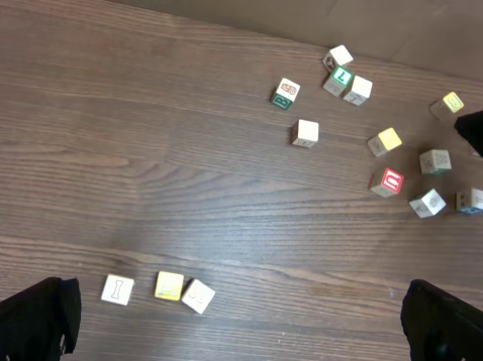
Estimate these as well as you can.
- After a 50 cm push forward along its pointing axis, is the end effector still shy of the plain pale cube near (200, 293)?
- No.
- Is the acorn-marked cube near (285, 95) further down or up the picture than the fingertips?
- Up.
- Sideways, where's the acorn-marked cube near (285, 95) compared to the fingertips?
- 8.3 cm to the right.
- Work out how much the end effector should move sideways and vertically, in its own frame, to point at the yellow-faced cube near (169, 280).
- 7.1 cm to the left and 20.5 cm down.
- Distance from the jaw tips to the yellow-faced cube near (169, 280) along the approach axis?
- ~22.7 cm.
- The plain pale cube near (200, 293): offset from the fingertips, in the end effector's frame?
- 3.4 cm to the left, 22.1 cm down and 22.3 cm forward.
